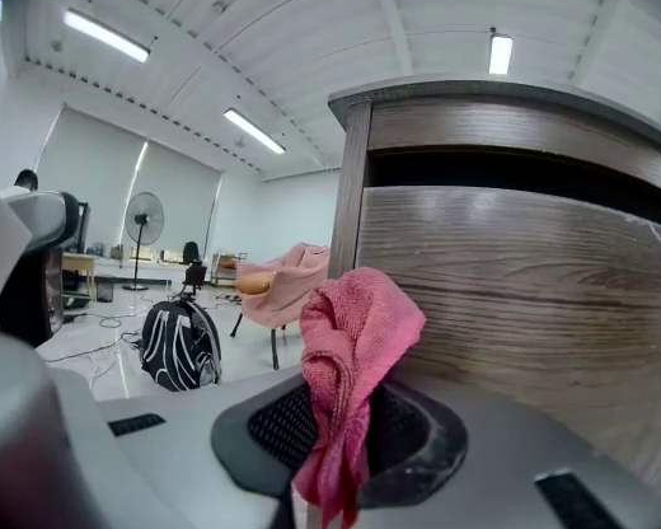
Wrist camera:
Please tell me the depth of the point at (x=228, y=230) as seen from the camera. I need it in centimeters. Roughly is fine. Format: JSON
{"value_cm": 404}

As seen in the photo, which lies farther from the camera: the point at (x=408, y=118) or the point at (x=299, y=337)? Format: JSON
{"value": "point at (x=299, y=337)"}

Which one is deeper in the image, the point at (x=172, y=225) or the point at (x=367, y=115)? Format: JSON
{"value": "point at (x=172, y=225)"}

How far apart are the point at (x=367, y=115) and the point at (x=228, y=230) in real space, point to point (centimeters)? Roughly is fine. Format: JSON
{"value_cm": 460}

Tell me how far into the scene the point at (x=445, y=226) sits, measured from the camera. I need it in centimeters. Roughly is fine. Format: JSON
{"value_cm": 9}

